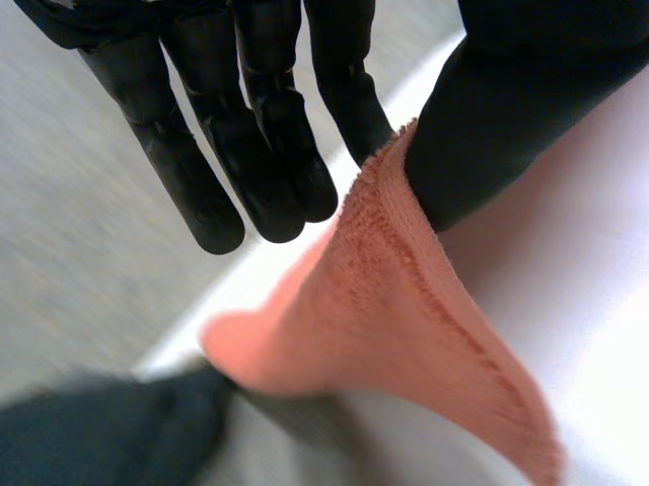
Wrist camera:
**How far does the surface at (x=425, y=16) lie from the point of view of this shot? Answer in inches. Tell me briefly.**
It's about 35.7 inches away.

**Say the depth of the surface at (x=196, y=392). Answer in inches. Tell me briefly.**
Estimated at 12.5 inches.

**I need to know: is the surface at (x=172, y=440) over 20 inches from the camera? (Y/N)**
N.

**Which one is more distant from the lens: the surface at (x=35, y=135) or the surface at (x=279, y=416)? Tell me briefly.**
It would be the surface at (x=35, y=135).

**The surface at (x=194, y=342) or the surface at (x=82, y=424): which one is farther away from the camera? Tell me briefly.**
The surface at (x=194, y=342) sits farther back.

